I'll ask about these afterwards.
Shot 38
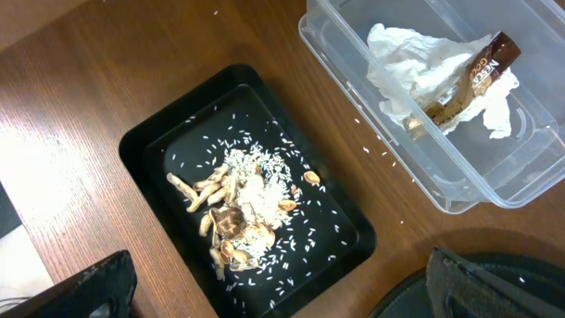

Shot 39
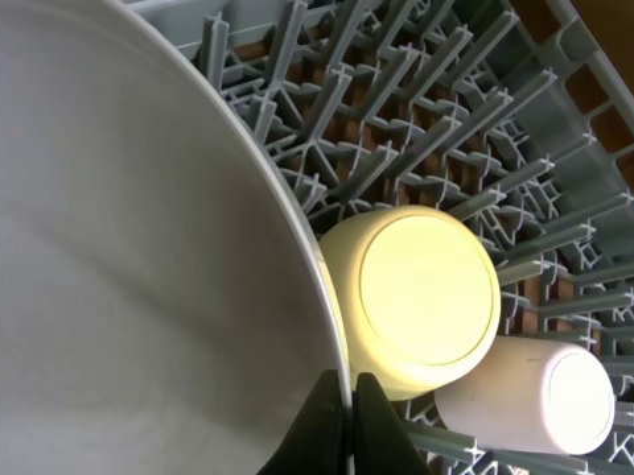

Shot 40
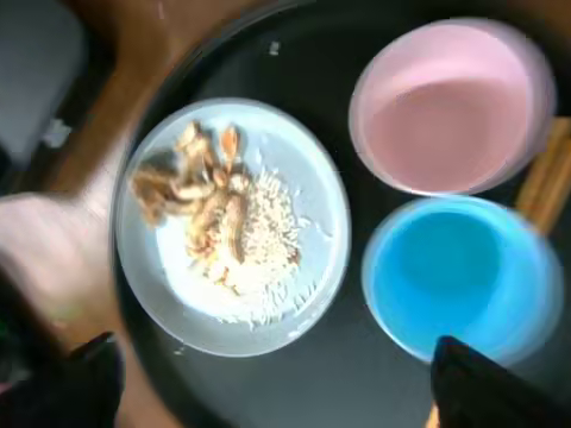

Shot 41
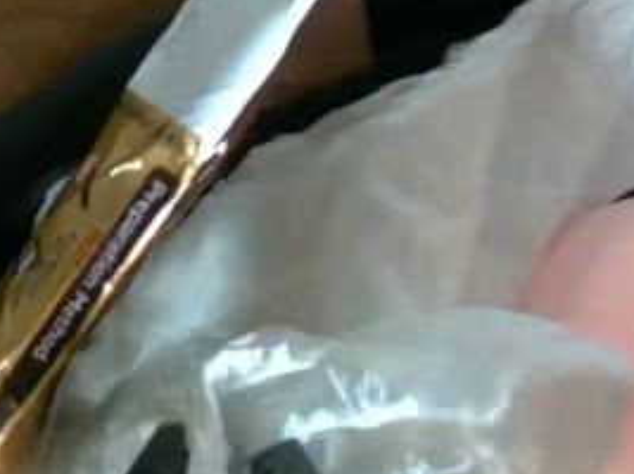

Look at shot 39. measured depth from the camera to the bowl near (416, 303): 0.223 metres
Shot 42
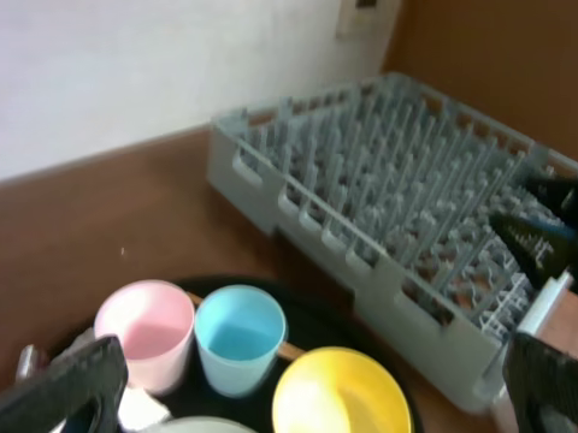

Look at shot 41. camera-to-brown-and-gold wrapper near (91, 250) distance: 0.080 metres
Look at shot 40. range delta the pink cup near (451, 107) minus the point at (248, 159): -0.085 metres
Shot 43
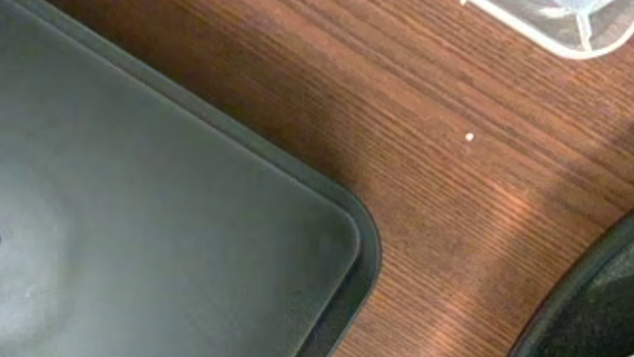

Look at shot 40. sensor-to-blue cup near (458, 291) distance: 0.239 metres
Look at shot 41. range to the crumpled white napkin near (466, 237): 0.118 metres
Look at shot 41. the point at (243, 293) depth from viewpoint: 0.104 metres
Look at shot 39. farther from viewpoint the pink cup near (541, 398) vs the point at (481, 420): the point at (481, 420)
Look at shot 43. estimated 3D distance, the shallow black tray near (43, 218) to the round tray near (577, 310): 0.214 metres
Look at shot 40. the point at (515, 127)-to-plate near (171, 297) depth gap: 0.134 metres
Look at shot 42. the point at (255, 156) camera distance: 0.547 metres
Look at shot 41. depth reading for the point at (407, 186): 0.113 metres
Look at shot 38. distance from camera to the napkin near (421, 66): 0.367 metres
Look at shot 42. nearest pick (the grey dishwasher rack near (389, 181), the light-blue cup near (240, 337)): the light-blue cup
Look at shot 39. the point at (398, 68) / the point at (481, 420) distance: 0.230 metres
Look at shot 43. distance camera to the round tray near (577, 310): 0.229 metres
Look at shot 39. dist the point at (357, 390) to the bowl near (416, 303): 0.149 metres
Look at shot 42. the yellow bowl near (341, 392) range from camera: 0.376 metres
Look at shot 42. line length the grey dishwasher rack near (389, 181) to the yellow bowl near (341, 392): 0.392 metres
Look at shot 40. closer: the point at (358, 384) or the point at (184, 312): the point at (358, 384)
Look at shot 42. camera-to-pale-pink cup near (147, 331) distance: 0.370 metres
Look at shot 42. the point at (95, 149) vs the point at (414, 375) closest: the point at (414, 375)
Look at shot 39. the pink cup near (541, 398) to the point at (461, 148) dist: 0.228 metres
